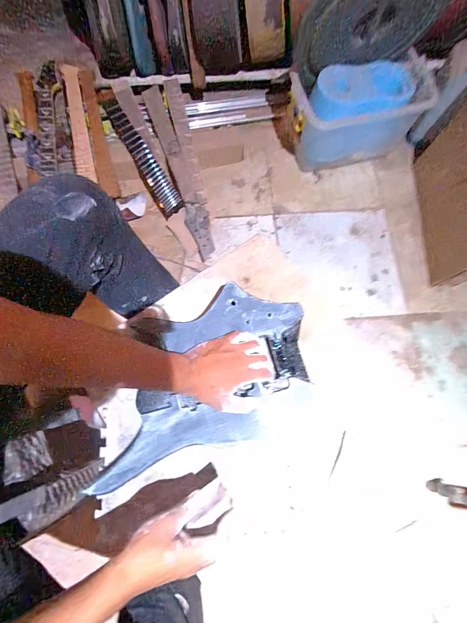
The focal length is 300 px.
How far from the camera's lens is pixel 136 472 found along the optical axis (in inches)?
17.27

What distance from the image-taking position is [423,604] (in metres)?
0.79

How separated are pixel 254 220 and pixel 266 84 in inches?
22.46

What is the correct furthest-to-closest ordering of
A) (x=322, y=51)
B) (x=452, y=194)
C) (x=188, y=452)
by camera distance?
(x=452, y=194) > (x=322, y=51) > (x=188, y=452)

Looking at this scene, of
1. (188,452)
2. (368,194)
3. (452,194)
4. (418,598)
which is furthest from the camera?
(368,194)

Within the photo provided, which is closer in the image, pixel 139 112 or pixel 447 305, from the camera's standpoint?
pixel 447 305

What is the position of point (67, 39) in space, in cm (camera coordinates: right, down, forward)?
(-60.4, -98.9, 106.4)

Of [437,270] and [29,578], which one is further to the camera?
[437,270]

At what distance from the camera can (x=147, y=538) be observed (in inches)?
13.52

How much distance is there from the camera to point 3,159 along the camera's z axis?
101.8 centimetres

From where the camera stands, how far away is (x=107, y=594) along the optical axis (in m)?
0.31

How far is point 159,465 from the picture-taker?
48.2cm

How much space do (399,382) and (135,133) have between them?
3.898ft

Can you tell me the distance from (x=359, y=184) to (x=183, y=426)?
1.06m

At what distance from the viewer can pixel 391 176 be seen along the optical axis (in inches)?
43.34

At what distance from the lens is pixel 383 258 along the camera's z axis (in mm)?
1020

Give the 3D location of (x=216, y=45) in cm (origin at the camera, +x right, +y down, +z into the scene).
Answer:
(-5.9, -92.2, 103.1)

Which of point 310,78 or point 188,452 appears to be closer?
point 188,452

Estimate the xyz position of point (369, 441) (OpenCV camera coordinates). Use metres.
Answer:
(0.415, 0.397, 0.922)

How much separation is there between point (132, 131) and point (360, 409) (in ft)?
3.88

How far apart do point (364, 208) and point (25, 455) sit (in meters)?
1.17

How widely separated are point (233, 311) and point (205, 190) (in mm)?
696

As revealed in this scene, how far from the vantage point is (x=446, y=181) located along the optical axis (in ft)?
3.29
